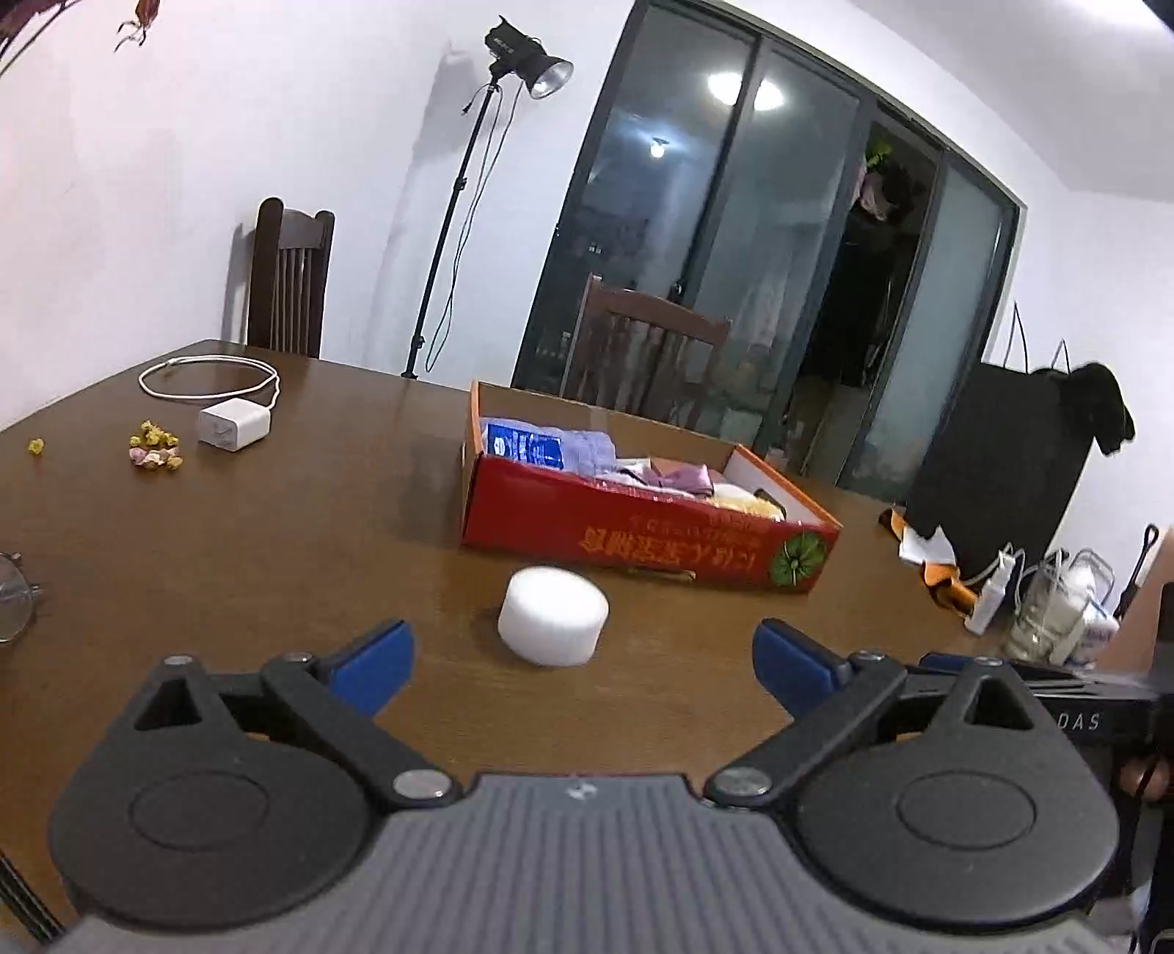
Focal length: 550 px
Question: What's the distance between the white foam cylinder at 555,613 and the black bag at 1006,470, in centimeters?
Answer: My estimate is 71.9 cm.

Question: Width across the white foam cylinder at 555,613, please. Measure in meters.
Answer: 0.056 m

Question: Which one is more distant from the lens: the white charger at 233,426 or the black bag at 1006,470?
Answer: It would be the black bag.

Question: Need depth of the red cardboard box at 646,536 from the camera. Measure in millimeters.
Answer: It's roughly 412 mm from the lens.

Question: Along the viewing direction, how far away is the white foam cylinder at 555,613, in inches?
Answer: Looks like 11.3 in.

